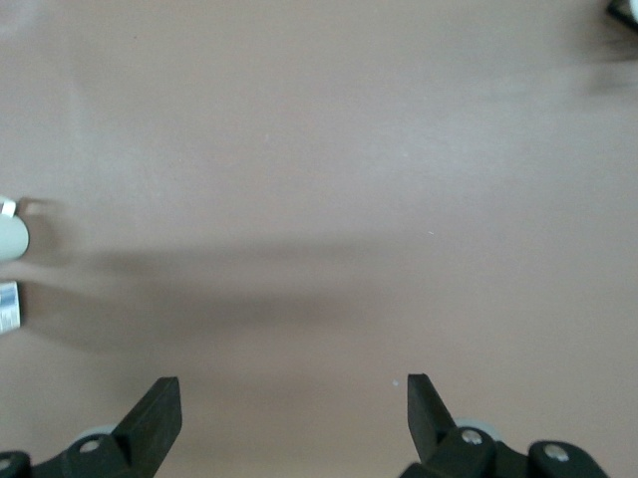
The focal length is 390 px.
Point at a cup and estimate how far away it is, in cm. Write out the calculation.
Pixel: (14, 234)
Opposite edges: (14, 201), (14, 259)
Size in pixels = 259 − 201 = 58 px
Real size ≈ 9.3 cm
Distance = focal length × real size / size in pixels = 390 × 9.3 / 58 = 62.5 cm
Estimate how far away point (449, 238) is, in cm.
53.2
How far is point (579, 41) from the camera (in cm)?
47.6
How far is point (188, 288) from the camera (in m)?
0.598
